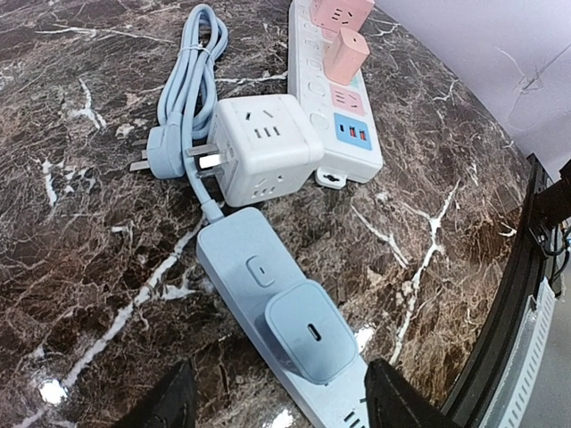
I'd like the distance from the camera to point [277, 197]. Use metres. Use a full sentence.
Point [277, 197] is at a depth of 0.228 m.
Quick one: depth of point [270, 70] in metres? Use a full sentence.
The picture puts point [270, 70] at a depth of 0.297 m.
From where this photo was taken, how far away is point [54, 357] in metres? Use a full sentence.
The camera depth at point [54, 357] is 0.130 m.
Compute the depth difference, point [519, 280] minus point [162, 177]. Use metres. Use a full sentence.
Along the optical axis, point [519, 280] is offset behind point [162, 177] by 0.103 m.
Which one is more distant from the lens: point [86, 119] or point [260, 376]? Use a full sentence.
Between point [260, 376] and point [86, 119], the one that lies farther from the camera is point [86, 119].
